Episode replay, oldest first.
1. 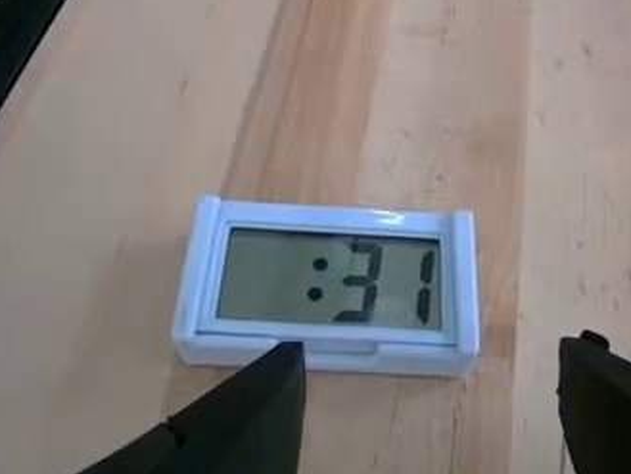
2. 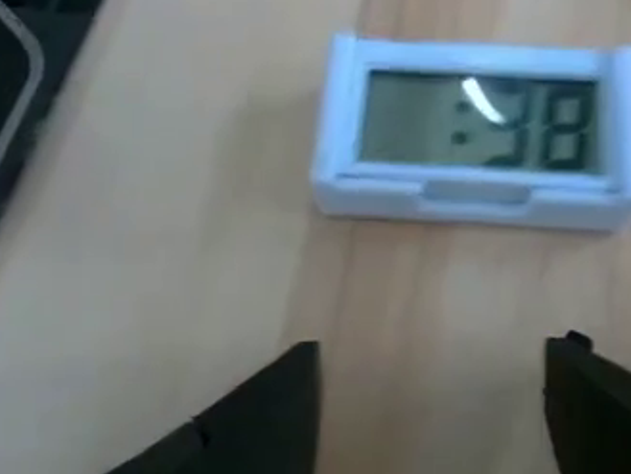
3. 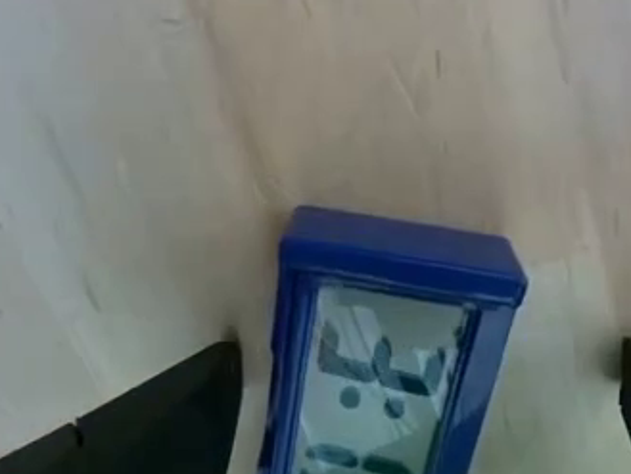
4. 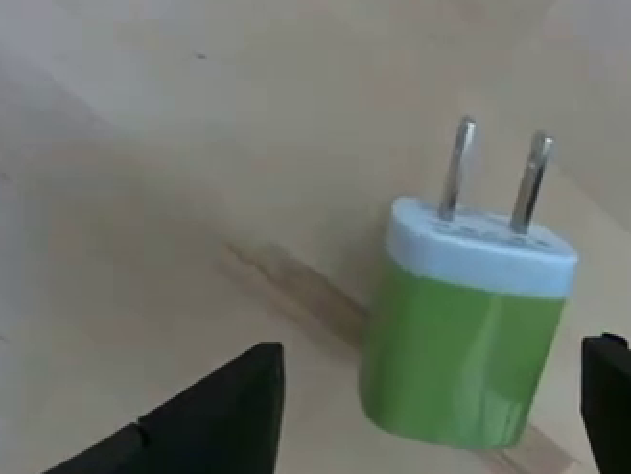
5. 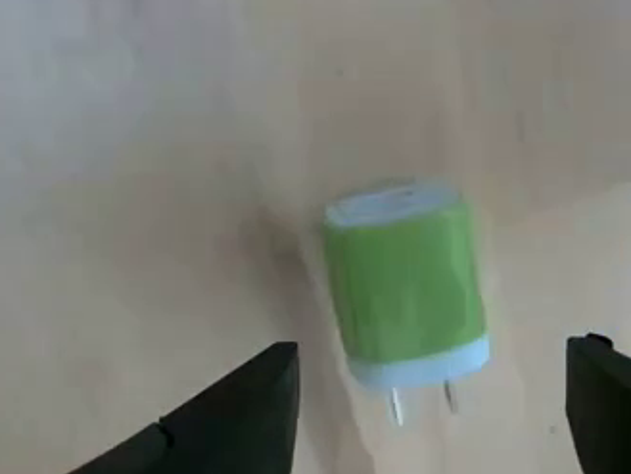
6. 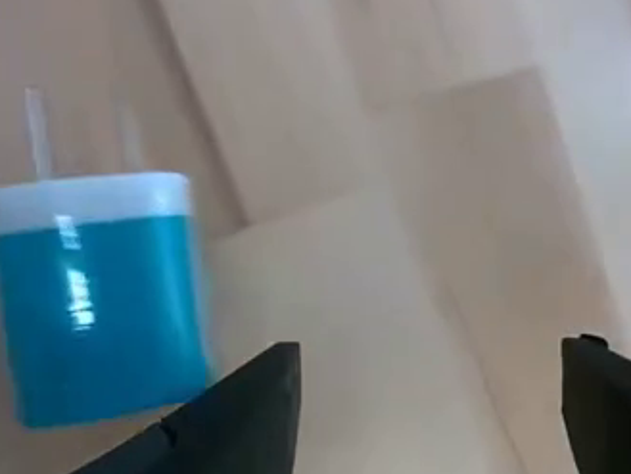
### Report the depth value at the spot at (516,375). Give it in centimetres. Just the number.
14.1

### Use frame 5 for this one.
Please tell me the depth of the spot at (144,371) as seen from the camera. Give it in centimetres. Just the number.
15.5

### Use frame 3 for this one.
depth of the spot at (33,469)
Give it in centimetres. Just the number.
6.6

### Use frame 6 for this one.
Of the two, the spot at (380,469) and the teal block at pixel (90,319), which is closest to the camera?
teal block at pixel (90,319)

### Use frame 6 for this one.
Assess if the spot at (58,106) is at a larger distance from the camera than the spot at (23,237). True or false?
True.

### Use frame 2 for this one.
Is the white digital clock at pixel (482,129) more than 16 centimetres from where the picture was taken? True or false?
False.

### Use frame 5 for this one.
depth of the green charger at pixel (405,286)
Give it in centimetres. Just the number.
12.6

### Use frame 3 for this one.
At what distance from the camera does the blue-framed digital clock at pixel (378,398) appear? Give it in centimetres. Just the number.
10.0

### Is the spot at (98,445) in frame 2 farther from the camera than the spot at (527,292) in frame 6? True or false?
False.

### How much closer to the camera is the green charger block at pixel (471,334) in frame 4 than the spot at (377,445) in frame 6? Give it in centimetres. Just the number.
2.9

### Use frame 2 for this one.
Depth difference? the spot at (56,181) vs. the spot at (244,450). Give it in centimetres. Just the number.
8.0

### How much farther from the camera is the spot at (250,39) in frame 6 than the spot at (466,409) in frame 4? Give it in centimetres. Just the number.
2.4

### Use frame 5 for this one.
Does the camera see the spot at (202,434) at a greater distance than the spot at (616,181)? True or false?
False.

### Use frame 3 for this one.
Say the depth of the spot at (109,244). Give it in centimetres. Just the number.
10.9

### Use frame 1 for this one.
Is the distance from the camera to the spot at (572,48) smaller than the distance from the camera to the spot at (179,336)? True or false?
False.

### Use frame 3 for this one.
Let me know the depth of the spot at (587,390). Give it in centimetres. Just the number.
11.0

